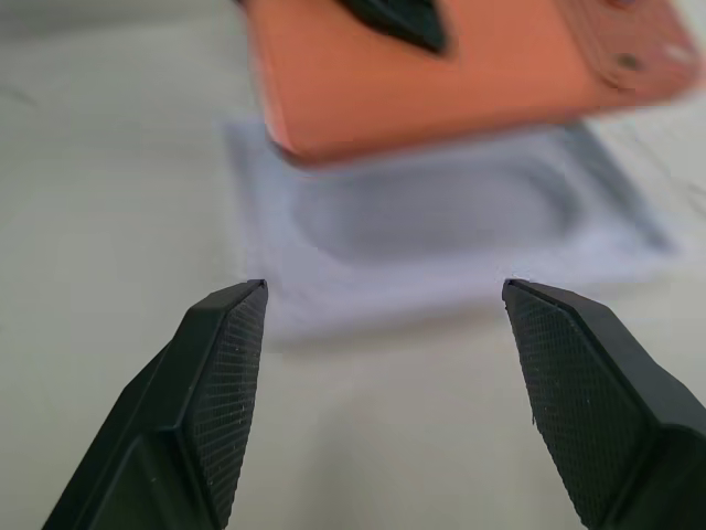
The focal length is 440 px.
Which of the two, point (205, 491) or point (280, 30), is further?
point (280, 30)

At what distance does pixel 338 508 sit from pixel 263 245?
99mm

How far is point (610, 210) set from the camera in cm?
21.6

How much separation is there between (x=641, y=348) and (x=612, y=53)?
0.482 ft

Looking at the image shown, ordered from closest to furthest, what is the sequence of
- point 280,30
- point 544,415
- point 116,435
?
1. point 116,435
2. point 544,415
3. point 280,30

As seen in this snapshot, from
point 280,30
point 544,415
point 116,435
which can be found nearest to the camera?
point 116,435

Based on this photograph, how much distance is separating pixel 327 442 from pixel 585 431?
0.07 meters

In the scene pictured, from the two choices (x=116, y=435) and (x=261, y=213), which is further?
(x=261, y=213)

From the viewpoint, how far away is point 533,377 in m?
0.09

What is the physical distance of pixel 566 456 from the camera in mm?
73

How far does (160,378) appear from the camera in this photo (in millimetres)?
63

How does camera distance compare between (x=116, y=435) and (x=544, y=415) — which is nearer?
(x=116, y=435)

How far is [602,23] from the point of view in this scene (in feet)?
0.55

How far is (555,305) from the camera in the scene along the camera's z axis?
7.9 cm

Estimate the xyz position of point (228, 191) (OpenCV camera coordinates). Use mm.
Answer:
(-49, -30, 182)

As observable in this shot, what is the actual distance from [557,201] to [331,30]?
0.14 m

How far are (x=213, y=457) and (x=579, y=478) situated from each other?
0.189 ft

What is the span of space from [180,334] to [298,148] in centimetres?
8.0

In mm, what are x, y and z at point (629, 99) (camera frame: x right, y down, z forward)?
(106, -62, 161)

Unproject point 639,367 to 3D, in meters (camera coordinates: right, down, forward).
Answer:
(0.042, 0.015, 0.063)

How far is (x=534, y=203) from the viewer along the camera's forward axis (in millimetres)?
210

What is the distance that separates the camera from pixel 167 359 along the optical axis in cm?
6.6

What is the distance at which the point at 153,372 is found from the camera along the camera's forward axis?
64 millimetres
